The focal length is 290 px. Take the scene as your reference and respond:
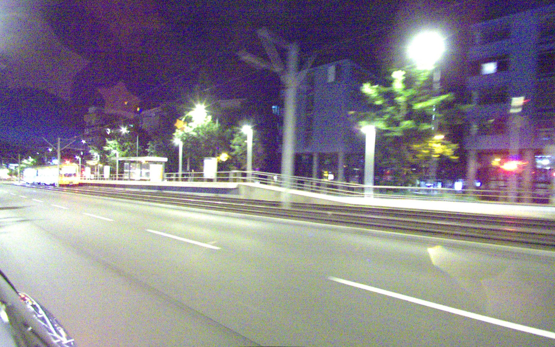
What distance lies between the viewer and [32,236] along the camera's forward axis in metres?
7.56

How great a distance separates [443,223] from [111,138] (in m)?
75.7

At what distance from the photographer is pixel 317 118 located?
4839 centimetres

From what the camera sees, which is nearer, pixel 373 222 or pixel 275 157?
pixel 373 222

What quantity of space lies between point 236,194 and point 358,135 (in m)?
32.8

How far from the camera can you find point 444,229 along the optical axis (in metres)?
8.01

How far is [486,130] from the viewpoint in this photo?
38937 mm

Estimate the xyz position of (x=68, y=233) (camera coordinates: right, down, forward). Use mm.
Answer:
(-5626, 1619, 7925)

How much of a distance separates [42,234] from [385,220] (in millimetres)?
9877

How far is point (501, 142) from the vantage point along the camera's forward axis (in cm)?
3132

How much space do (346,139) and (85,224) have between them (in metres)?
41.0

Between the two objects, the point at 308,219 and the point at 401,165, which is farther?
the point at 401,165

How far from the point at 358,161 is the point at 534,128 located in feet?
88.8

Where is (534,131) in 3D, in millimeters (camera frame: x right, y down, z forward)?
(26684, -4073, 29485)

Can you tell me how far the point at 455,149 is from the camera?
22.6 m

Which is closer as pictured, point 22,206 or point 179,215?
point 179,215

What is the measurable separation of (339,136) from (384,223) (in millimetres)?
37524

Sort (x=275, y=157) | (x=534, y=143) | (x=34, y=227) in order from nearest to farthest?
(x=34, y=227), (x=534, y=143), (x=275, y=157)

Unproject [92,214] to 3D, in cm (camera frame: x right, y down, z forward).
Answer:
(-754, 170, 1205)

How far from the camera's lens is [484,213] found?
461 inches

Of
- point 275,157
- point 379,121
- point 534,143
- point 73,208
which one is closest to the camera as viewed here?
point 73,208

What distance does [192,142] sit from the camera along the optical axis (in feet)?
148

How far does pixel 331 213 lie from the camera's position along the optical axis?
39.7 feet
